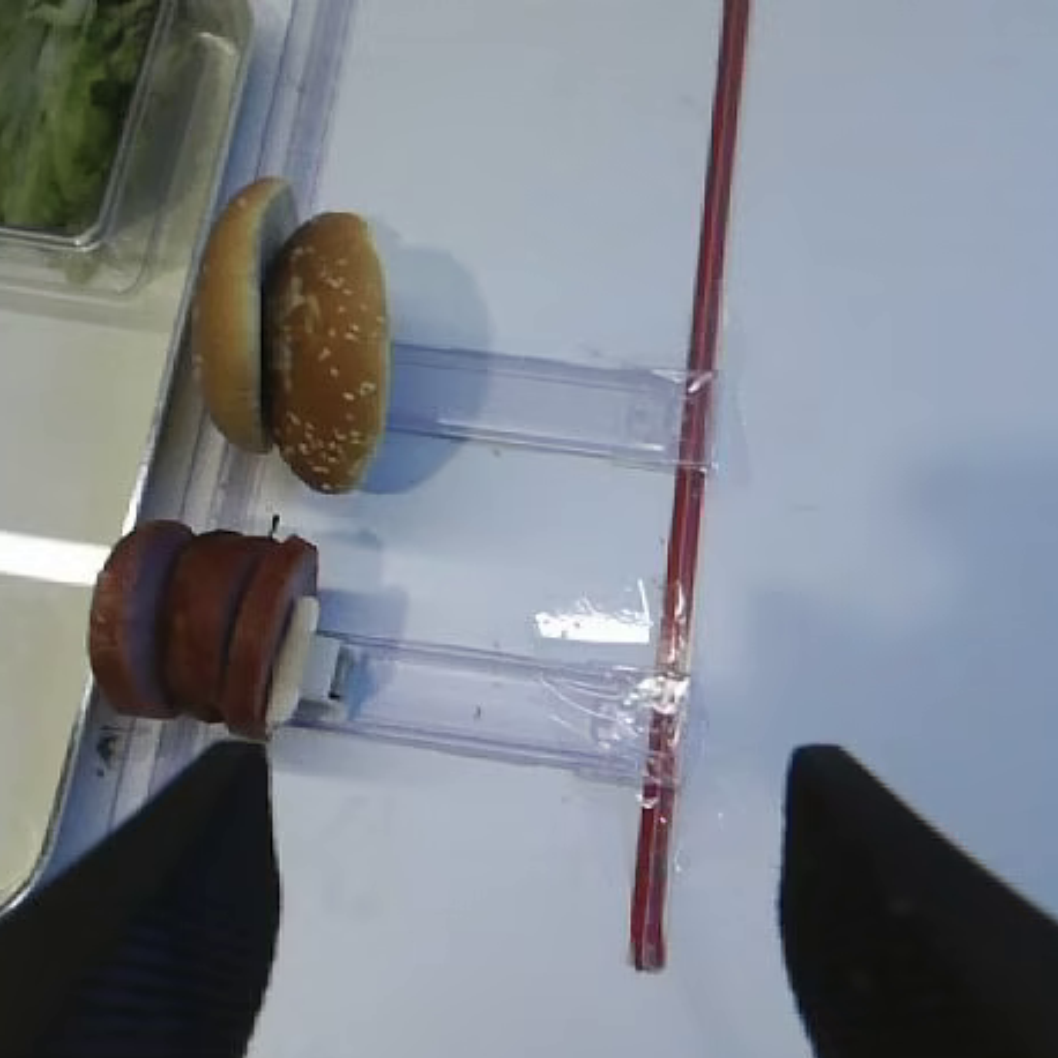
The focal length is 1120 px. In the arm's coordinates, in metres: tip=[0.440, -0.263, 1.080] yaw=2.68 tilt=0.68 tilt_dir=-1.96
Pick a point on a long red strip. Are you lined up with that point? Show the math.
Long red strip: at (654, 832)
Where the gripper would land if lowered vertically: (572, 856)
Error right in the image ≈ 0.027 m
Error up in the image ≈ 0.008 m
Image right, in the arm's axes = (cos(yaw), sin(yaw)) = (cos(2.68), sin(2.68)) = (-0.895, 0.445)
Image up, in the arm's axes = (-sin(yaw), cos(yaw)) = (-0.445, -0.895)
Move = error right × image right + error up × image up = 0.027 × (-0.895, 0.445) + 0.008 × (-0.445, -0.895) = (-0.028, 0.005) m
Goal = tip + move = (0.440, -0.263) + (-0.028, 0.005) = (0.412, -0.258) m
Length of the move = √((-0.028)² + 0.005²) = 0.028 m
Lined up (within 0.02 m)? 0.028 ≥ 0.02, so no
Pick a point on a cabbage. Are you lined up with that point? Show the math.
Cabbage: at (33, 79)
Where the gripper would land if lowered vertically: (572, 856)
Error right in the image ≈ -0.201 m
Error up in the image ≈ 0.282 m
Image right, in the arm's axes = (cos(yaw), sin(yaw)) = (cos(2.68), sin(2.68)) = (-0.895, 0.445)
Image up, in the arm's axes = (-sin(yaw), cos(yaw)) = (-0.445, -0.895)
Move = error right × image right + error up × image up = -0.201 × (-0.895, 0.445) + 0.282 × (-0.445, -0.895) = (0.054, -0.342) m
Goal = tip + move = (0.440, -0.263) + (0.054, -0.342) = (0.494, -0.605) m
Length of the move = √(0.054² + (-0.342)²) = 0.346 m
Lined up (within 0.02 m)? 0.346 ≥ 0.02, so no
